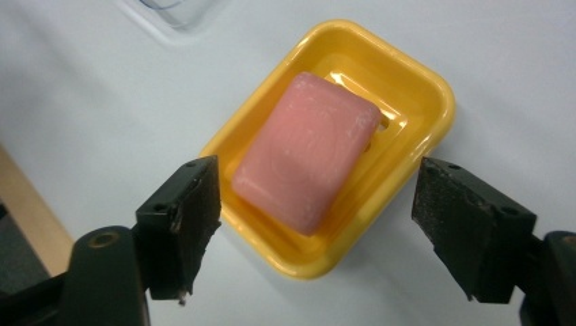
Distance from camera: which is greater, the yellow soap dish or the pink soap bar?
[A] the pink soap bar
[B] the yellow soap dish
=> B
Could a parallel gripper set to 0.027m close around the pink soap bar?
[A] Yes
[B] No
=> B
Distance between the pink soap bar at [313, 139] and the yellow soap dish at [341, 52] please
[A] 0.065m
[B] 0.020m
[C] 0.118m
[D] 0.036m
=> A
